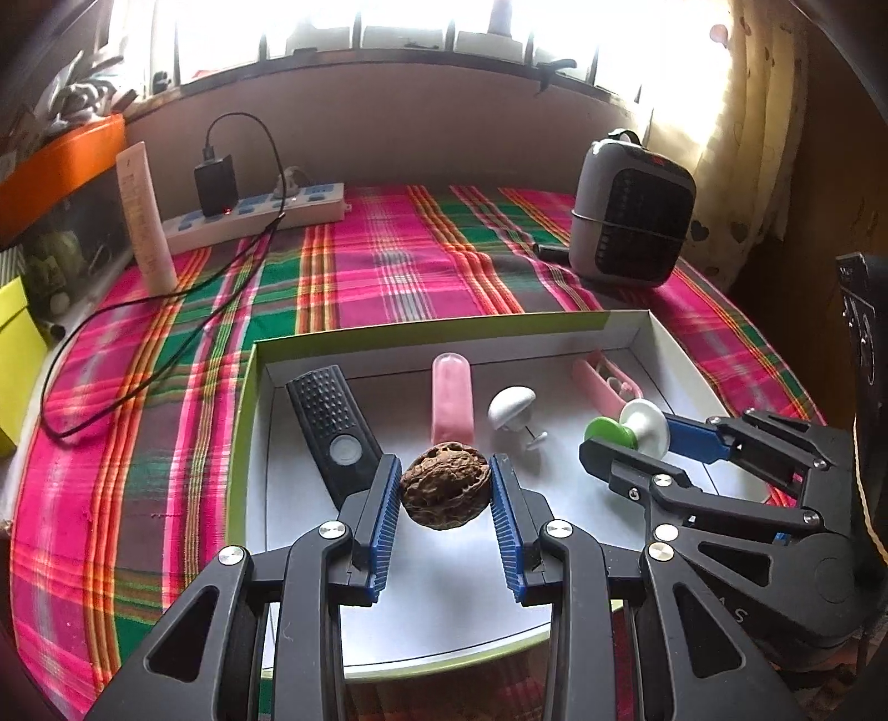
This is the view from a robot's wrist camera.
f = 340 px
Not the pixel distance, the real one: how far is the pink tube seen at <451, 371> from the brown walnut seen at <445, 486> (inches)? ~2.6 in.
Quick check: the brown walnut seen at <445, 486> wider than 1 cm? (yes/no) Yes.
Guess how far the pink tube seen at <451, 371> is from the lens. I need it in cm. ~15.7 cm.
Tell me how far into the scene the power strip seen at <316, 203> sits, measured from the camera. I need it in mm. ~307 mm.
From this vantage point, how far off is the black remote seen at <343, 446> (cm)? ~13.0 cm.
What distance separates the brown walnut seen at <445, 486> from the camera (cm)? ~10.2 cm.
